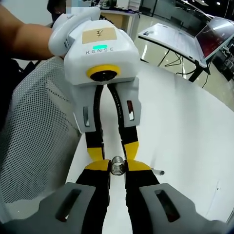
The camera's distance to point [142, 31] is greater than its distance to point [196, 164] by 5.0 cm.
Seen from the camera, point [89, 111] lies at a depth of 12.4 cm.
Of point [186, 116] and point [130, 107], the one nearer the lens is point [130, 107].
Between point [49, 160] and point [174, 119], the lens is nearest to point [49, 160].
